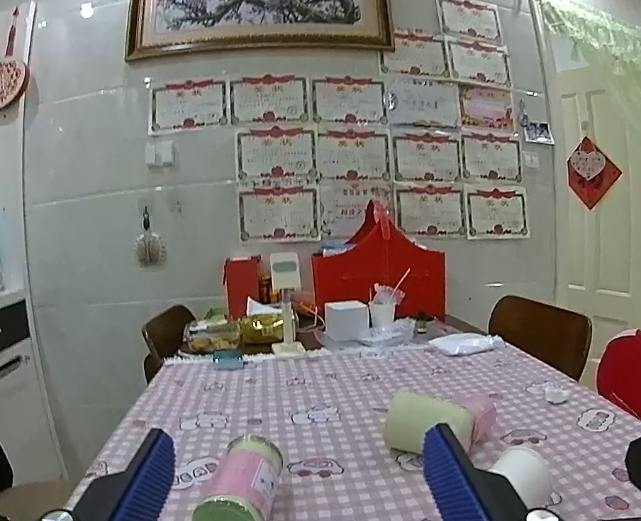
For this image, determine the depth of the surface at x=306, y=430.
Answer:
The surface at x=306, y=430 sits about 24 inches away.
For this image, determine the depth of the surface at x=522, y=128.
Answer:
The surface at x=522, y=128 sits about 62 inches away.
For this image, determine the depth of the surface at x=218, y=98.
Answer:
The surface at x=218, y=98 sits about 56 inches away.
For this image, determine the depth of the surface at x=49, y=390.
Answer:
The surface at x=49, y=390 sits about 55 inches away.
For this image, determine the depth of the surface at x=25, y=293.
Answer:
The surface at x=25, y=293 sits about 54 inches away.
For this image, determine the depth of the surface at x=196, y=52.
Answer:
The surface at x=196, y=52 sits about 56 inches away.
